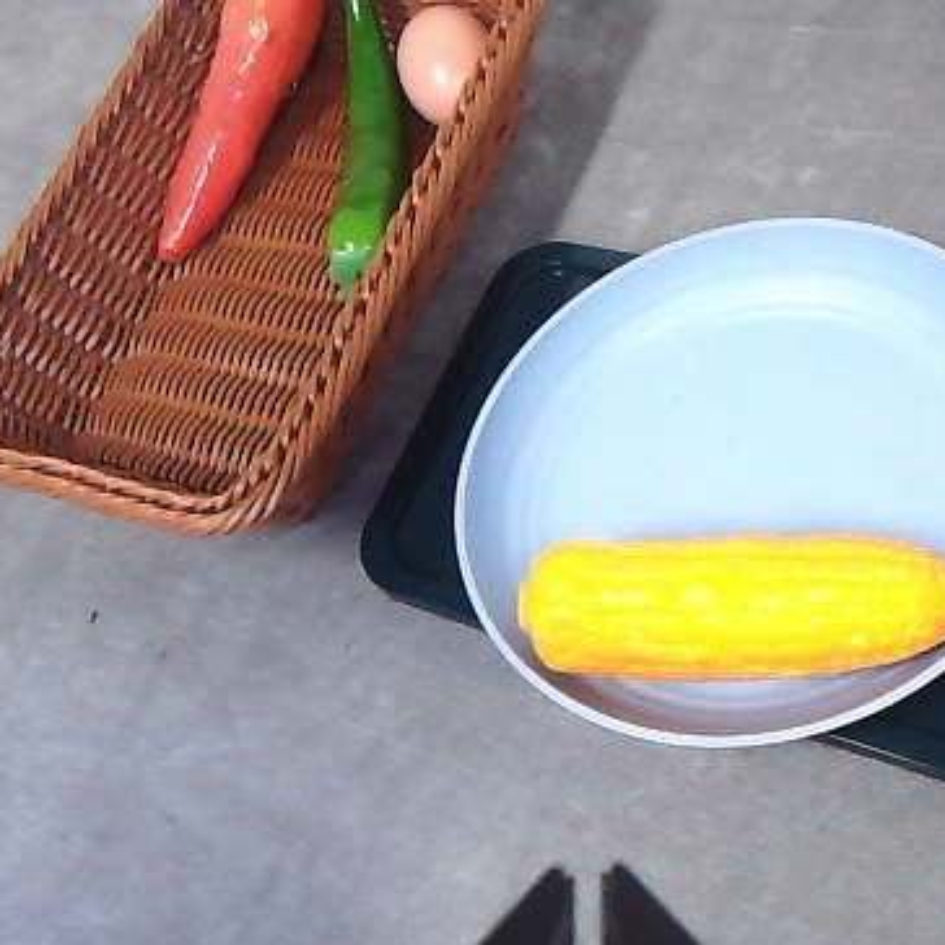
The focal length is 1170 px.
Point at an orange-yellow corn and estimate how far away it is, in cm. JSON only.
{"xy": [748, 606], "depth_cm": 34.1}
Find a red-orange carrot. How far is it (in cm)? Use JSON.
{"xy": [237, 118], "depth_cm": 51.5}
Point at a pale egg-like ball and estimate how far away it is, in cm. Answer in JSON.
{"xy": [445, 53], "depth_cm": 47.5}
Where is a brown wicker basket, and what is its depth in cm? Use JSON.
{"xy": [123, 390], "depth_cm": 51.7}
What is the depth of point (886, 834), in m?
0.348
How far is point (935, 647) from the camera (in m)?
0.348
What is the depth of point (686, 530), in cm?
40.4
